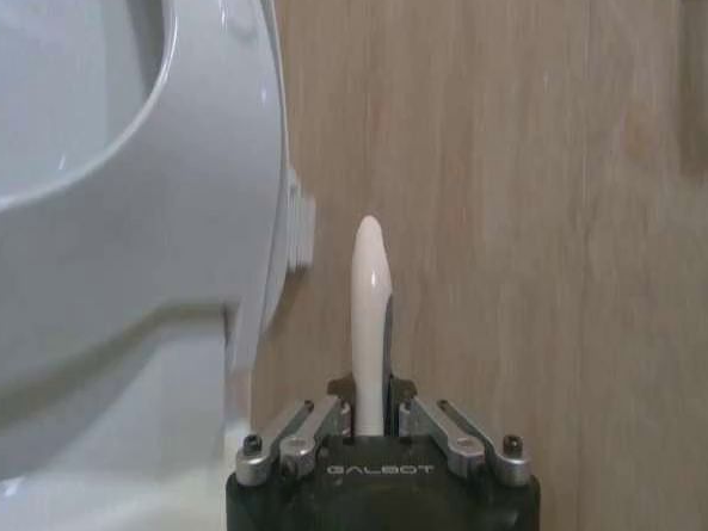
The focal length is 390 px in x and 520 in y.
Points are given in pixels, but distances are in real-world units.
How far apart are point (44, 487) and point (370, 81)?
556 mm

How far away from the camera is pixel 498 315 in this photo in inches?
19.74

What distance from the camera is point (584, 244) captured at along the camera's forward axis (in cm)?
44.5

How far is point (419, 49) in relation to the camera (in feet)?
1.899

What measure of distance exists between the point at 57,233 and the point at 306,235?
470 millimetres

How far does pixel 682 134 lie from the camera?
0.397 m

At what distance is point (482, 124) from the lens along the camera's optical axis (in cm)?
51.8

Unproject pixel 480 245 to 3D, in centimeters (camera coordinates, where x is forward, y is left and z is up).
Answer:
(51.6, -16.8, 2.1)

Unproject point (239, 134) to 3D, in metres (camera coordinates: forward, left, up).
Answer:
(0.278, 0.082, 0.070)

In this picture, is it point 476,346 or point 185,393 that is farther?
point 476,346

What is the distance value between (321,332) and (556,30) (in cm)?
47.0

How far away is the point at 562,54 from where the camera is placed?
0.465m

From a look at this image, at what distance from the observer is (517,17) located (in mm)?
497

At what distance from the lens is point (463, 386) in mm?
526

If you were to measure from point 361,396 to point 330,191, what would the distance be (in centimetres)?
51.3

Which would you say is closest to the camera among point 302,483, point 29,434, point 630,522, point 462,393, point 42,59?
point 302,483

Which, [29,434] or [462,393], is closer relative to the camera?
[29,434]

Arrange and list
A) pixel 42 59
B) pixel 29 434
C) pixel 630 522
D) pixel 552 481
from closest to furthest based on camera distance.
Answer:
pixel 29 434
pixel 42 59
pixel 630 522
pixel 552 481

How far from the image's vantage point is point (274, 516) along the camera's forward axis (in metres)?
0.111

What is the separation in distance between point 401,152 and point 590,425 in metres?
0.364

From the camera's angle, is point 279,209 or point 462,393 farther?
point 462,393

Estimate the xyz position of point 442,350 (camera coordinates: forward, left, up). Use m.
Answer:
(0.545, -0.123, -0.089)

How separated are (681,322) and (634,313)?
3.9cm
